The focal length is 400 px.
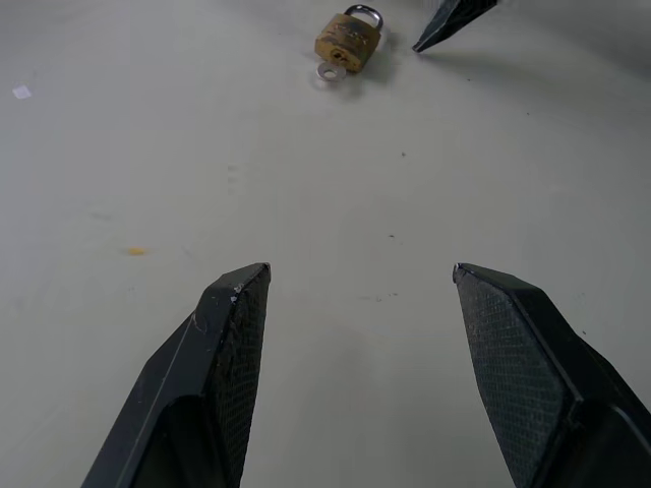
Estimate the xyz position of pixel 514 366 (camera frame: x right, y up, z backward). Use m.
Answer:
(0.033, -0.021, -0.070)

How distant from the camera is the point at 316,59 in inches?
7.88

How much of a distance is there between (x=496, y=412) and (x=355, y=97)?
6.22 inches

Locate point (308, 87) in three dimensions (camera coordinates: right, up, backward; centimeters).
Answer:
(-0.8, 7.7, -19.2)

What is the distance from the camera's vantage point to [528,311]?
0.233 ft

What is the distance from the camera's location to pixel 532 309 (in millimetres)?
72

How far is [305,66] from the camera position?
7.77 inches

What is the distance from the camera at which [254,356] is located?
83 mm

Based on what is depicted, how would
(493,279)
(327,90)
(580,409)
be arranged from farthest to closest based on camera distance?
(327,90)
(493,279)
(580,409)

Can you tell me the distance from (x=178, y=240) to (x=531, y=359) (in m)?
0.123

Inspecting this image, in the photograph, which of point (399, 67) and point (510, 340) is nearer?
point (510, 340)

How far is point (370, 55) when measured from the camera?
0.202 m

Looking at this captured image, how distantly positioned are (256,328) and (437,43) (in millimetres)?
192

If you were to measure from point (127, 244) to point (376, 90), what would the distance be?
13.4cm

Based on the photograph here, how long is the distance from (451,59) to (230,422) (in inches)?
8.32

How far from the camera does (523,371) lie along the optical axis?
0.068 meters

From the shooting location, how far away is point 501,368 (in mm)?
75

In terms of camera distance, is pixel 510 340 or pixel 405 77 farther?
pixel 405 77

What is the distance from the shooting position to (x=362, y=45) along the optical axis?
19.3 cm

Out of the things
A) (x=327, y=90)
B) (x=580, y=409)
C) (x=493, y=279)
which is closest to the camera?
(x=580, y=409)

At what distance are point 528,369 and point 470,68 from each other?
18.9 centimetres

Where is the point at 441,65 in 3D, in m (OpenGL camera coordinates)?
(0.061, 0.096, -0.209)

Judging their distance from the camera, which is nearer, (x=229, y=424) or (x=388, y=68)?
(x=229, y=424)
